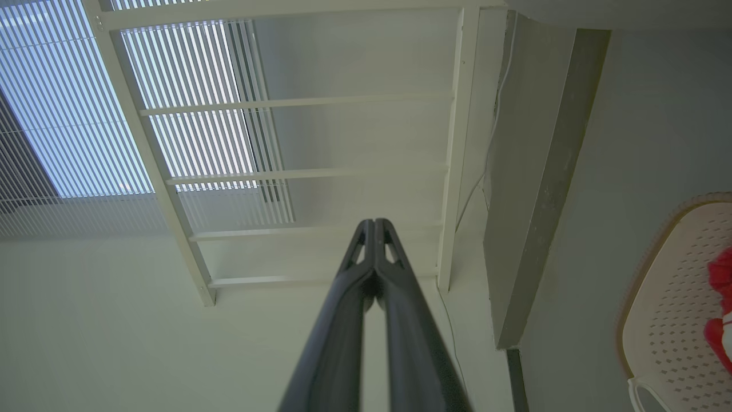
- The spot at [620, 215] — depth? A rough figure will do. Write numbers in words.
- Twenty inches
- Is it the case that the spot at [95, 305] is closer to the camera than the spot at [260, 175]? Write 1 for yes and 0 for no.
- 0
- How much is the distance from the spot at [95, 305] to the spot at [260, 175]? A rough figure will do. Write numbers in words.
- Thirty-five inches
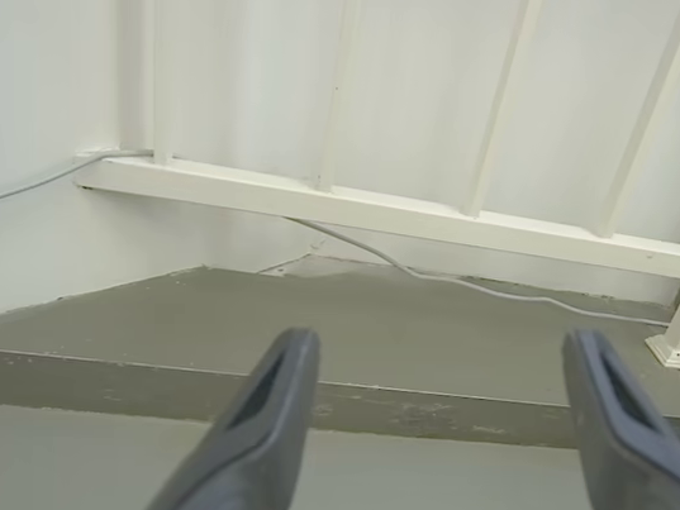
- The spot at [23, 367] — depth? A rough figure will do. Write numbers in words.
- Twenty-eight inches
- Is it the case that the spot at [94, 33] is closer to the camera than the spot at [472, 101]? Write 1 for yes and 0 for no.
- 1
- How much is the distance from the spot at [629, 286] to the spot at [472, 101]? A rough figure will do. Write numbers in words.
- Seventeen inches
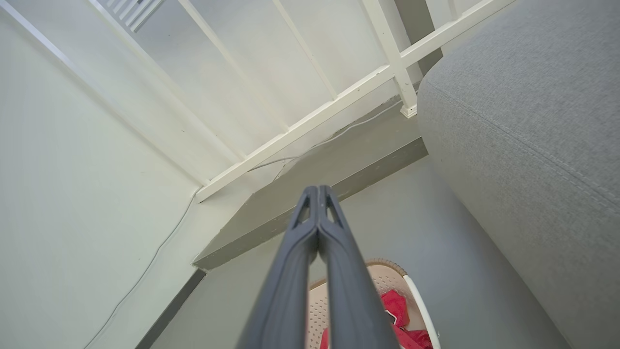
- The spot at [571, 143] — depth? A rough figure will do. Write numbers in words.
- Seven inches
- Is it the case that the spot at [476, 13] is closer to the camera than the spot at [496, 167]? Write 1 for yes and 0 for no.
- 0
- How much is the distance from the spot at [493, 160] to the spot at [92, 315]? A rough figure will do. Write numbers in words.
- Forty-five inches
